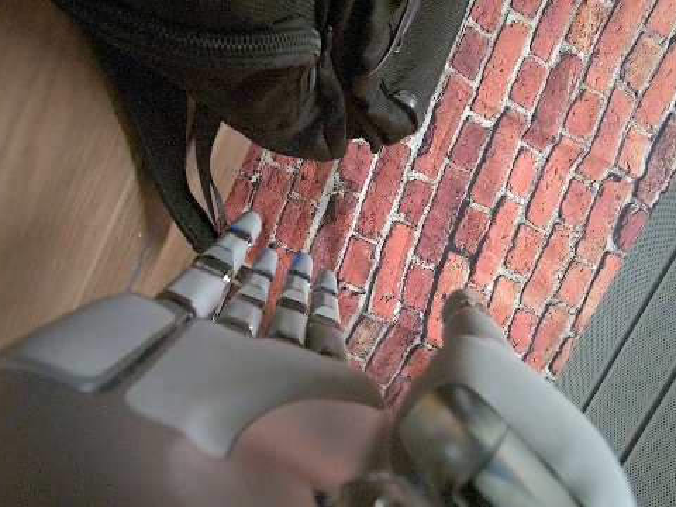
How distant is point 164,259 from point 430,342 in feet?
1.686

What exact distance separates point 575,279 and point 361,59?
0.745 meters

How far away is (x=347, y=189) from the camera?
60.6cm

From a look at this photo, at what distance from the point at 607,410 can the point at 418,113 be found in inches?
60.26

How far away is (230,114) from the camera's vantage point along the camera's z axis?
0.181 metres

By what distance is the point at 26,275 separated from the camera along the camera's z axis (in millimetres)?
195

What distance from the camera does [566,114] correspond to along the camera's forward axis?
0.674 m

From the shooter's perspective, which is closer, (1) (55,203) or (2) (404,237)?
(1) (55,203)

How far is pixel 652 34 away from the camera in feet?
2.203

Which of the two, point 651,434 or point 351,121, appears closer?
point 351,121

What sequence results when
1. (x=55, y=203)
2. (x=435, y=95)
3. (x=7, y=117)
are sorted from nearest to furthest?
1. (x=7, y=117)
2. (x=55, y=203)
3. (x=435, y=95)

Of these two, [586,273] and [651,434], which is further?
[651,434]

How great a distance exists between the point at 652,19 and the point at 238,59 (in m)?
0.936

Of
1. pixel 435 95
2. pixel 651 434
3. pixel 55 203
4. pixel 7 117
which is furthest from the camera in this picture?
pixel 651 434

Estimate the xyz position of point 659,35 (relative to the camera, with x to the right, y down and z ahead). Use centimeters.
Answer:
(64.8, -40.4, 67.2)

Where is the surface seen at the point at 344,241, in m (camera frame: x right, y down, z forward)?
(0.011, -0.020, 0.608)

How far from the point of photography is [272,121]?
18.3 centimetres

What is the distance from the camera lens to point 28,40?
0.139 metres

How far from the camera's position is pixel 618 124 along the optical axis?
27.07 inches

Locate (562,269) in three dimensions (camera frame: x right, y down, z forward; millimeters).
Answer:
(489, 34, 703)

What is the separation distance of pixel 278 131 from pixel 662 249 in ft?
5.816

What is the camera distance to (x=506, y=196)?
0.674 m

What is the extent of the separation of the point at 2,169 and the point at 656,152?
1.019 meters
